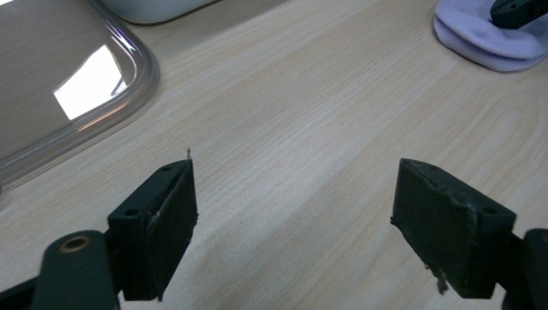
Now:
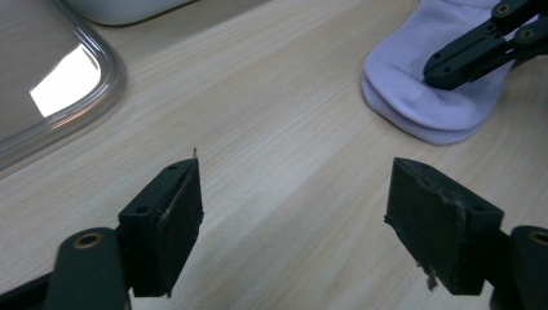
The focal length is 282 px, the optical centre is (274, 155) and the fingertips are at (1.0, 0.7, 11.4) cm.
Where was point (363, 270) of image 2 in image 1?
[395, 263]
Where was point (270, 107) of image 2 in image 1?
[299, 102]
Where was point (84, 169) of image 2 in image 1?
[123, 161]
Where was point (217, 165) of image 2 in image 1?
[249, 159]
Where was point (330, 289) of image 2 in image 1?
[361, 281]
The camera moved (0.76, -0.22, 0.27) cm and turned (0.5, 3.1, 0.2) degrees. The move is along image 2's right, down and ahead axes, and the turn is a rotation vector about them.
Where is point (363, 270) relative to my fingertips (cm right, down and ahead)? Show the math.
Same point in image 1: (395, 263)
Lens distortion: small
Corrected for the turn = (395, 263) rotated by (-0.5, -3.1, -0.2) degrees = (378, 263)
Shift in x = 378 - 363 = 15 px
Pixels from centre = 378 - 274 = 104 px
Depth = (focal length · move right - pixels from centre · move ahead) / shift = (282 · 0.76 - 104 · 0.27) / 15 = (214.32 - 28.08) / 15 = 186.24 / 15 = 12.4 cm
Right of the camera = (x - centre x) · depth / focal length = (363 - 274) · 12.4 / 282 = 3.9 cm
Down from the camera = (y - centre y) · depth / focal length = (270 - 155) · 12.4 / 282 = 5.1 cm
Offset = (right, down, depth) - fingertips = (3.9, 5.1, 12.4) - (1.0, 0.7, 11.4) = (2.9, 4.4, 1.0) cm
Between the fingers? no
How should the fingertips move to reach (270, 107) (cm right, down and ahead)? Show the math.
Same point in image 1: (299, 102)
Lens distortion: small
Corrected for the turn = (299, 102) rotated by (-0.5, -3.1, -0.2) degrees = (283, 105)
Shift in x = 283 - 270 = 13 px
Pixels from centre = 283 - 274 = 9 px
Depth = (focal length · move right - pixels from centre · move ahead) / shift = (282 · 0.76 - 9 · 0.27) / 13 = (214.32 - 2.43) / 13 = 211.89 / 13 = 16.3 cm
Right of the camera = (x - centre x) · depth / focal length = (270 - 274) · 16.3 / 282 = -0.2 cm
Down from the camera = (y - centre y) · depth / focal length = (107 - 155) · 16.3 / 282 = -2.8 cm
Offset = (right, down, depth) - fingertips = (-0.2, -2.8, 16.3) - (1.0, 0.7, 11.4) = (-1.2, -3.5, 4.9) cm
Between the fingers? no
